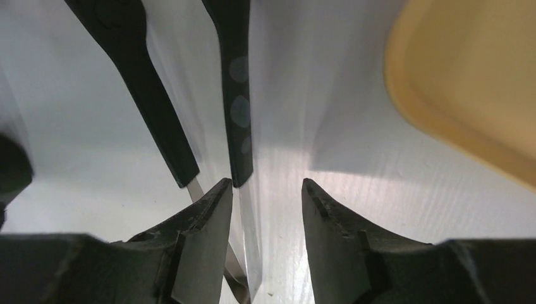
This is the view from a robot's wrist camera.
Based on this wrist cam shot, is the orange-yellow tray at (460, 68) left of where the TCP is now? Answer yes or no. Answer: No
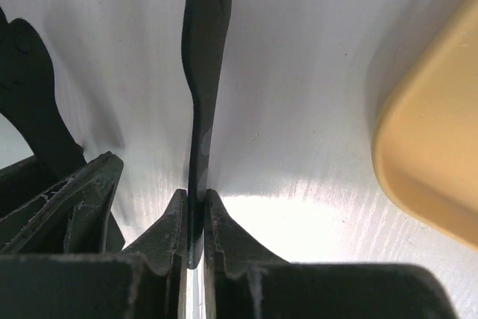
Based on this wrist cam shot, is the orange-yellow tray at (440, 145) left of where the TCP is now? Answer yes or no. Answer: No
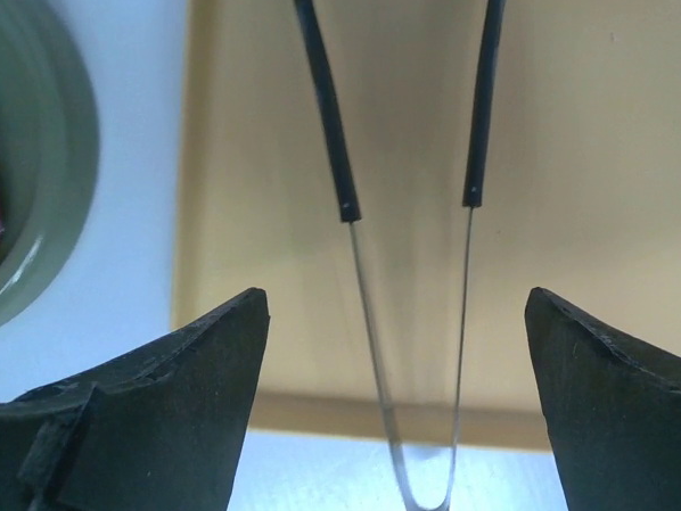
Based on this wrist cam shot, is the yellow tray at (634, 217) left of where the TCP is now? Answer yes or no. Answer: No
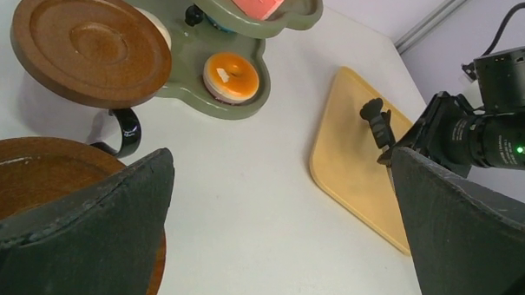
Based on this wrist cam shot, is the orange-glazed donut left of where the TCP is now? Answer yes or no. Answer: Yes
